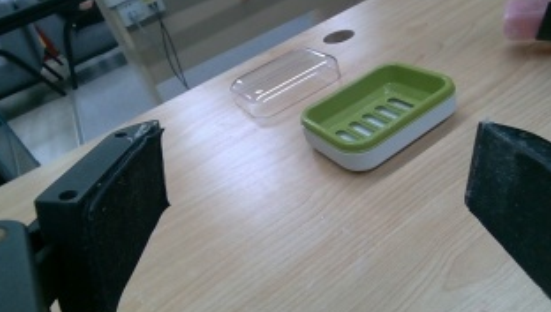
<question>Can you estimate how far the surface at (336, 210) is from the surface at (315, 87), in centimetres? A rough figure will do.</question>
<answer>22 centimetres</answer>
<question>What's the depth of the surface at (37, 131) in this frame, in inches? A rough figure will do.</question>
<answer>101 inches</answer>
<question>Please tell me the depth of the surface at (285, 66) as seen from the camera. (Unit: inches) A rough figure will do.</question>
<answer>21 inches</answer>
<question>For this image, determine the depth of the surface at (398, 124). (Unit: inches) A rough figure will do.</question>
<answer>13 inches</answer>
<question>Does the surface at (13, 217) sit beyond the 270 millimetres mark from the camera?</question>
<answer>Yes</answer>
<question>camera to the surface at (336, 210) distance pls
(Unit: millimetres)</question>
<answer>315 millimetres</answer>
